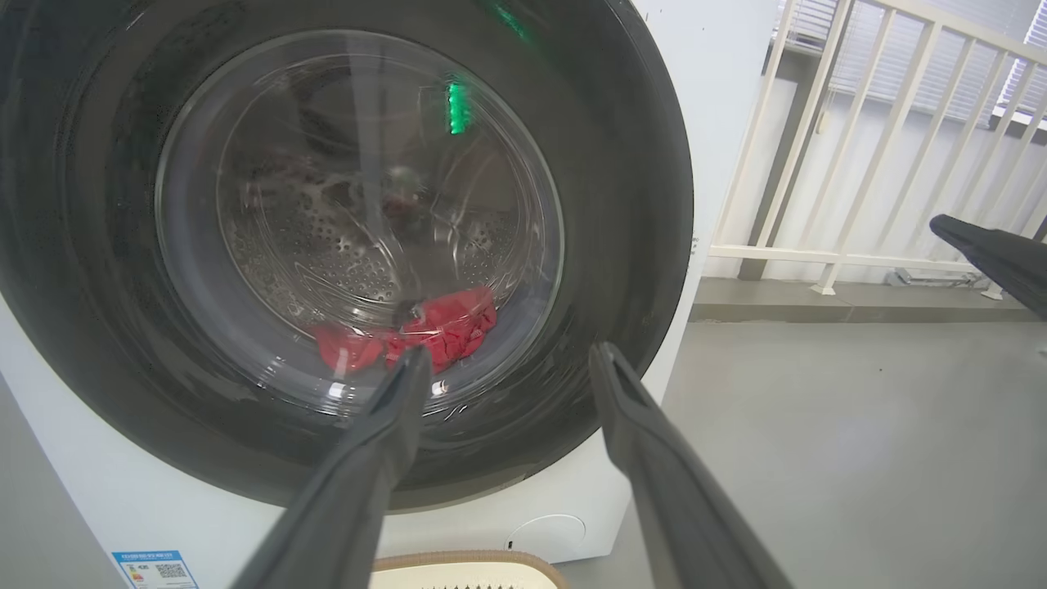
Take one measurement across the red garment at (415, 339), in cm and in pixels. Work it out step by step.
True size ≈ 17.4 cm
Edge pixels: (325, 361), (496, 320)
Apparent size = √((496 − 325)² + (361 − 320)²) = 176 px
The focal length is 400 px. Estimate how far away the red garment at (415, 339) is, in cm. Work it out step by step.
Depth = focal length × true size / apparent size = 400 × 17.4 / 176 = 39.5 cm
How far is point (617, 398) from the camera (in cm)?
8.1
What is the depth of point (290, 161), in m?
0.313
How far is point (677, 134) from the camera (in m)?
0.256
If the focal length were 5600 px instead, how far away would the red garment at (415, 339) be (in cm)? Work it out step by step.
Depth = focal length × true size / apparent size = 5600 × 17.4 / 176 = 553.6 cm
